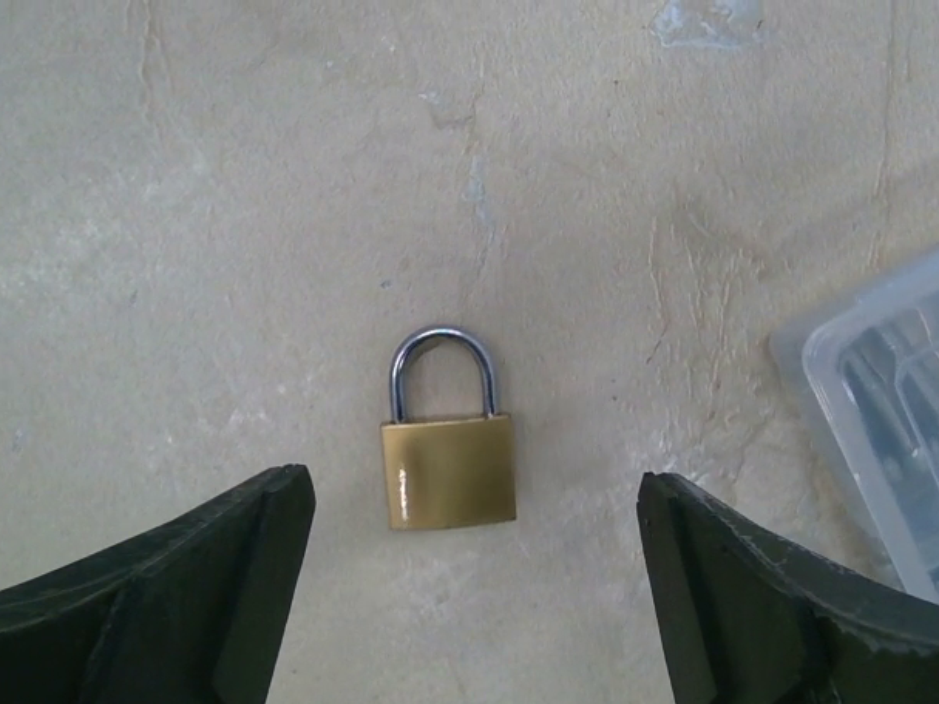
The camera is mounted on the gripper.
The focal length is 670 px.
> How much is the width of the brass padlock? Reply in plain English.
The physical width of the brass padlock comes out to 0.036 metres.
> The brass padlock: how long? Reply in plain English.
The maximum extent of the brass padlock is roughly 0.057 metres.
